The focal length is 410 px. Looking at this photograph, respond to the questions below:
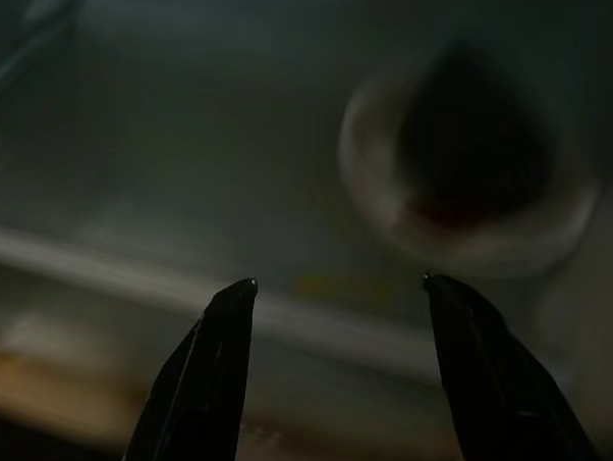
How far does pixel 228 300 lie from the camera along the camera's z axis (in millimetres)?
93

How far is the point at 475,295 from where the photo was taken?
9.4cm

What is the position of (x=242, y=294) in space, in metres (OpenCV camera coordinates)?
(-0.015, 0.015, 0.097)

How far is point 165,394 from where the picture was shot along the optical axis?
71mm

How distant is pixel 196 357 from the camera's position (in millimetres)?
77

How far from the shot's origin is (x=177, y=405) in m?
0.069

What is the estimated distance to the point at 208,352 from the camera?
0.256 ft

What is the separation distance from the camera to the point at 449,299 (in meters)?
0.093

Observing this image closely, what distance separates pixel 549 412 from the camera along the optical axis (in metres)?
0.066
